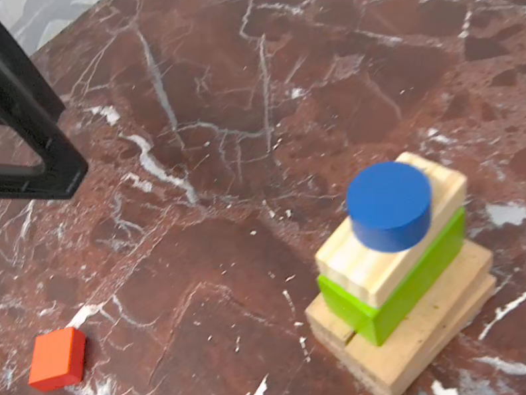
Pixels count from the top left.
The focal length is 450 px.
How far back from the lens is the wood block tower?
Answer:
The wood block tower sits about 17.9 cm away.
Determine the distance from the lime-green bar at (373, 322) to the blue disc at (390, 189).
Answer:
The distance is about 5.1 cm.
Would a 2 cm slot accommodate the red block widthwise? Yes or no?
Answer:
no
